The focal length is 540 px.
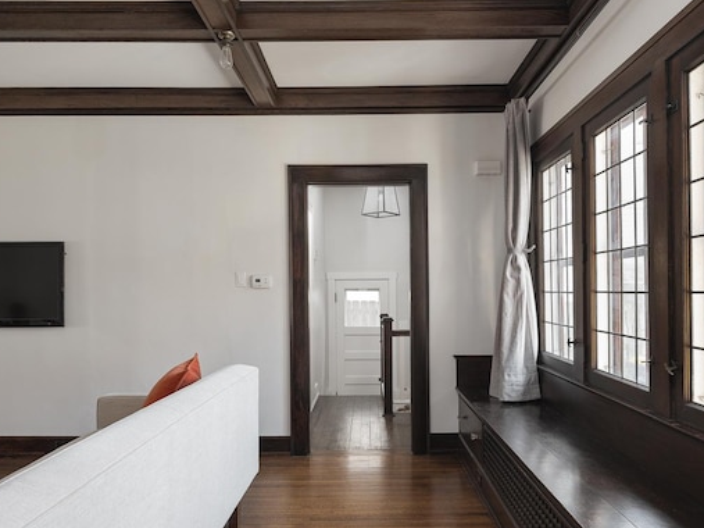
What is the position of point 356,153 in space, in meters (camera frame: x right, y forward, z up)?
(0.03, 4.02, 0.81)

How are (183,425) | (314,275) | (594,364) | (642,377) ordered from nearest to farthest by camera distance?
(183,425), (642,377), (594,364), (314,275)

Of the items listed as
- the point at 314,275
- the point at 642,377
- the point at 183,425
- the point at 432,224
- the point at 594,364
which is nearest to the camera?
the point at 183,425

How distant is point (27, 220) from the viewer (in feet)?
13.4

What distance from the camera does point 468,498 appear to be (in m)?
3.06

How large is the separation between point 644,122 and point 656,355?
923 mm

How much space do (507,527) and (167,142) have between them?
336 centimetres

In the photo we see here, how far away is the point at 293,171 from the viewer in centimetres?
402

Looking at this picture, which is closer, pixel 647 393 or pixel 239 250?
pixel 647 393

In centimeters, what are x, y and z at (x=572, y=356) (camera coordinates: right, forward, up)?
(124, 298, -52)

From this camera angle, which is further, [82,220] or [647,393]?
[82,220]

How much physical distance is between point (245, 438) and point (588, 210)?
209cm

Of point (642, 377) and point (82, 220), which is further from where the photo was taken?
point (82, 220)

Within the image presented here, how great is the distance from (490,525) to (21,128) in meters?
4.12

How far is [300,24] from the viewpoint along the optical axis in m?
2.75

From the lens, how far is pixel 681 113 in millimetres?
1905

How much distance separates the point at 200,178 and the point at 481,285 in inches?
86.5

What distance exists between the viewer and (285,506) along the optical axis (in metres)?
2.99

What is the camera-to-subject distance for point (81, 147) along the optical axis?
4.08 metres

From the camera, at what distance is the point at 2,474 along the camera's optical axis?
3591 millimetres

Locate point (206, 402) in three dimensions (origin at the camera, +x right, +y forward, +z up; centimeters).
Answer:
(-57, 213, -54)

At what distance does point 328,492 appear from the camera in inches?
125

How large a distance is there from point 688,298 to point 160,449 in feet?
6.07
